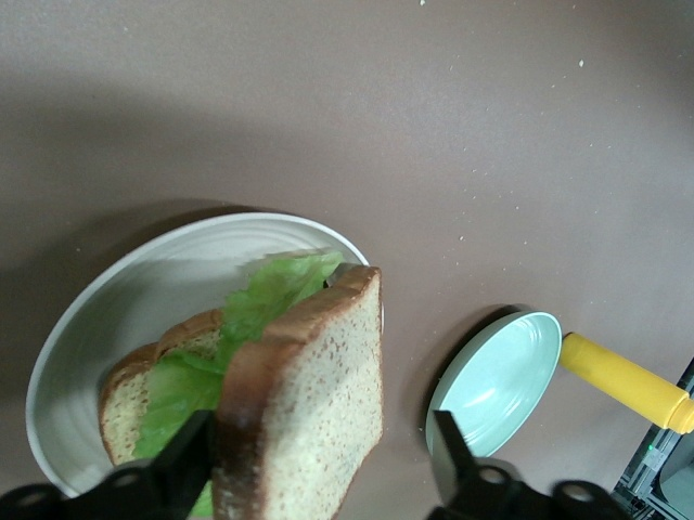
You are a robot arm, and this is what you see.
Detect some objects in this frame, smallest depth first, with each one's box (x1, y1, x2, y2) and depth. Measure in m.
green lettuce leaf: [133, 252, 343, 516], 0.212 m
white plate: [26, 213, 368, 496], 0.220 m
yellow squeeze bottle: [560, 333, 694, 434], 0.459 m
white plate: [425, 312, 562, 457], 0.478 m

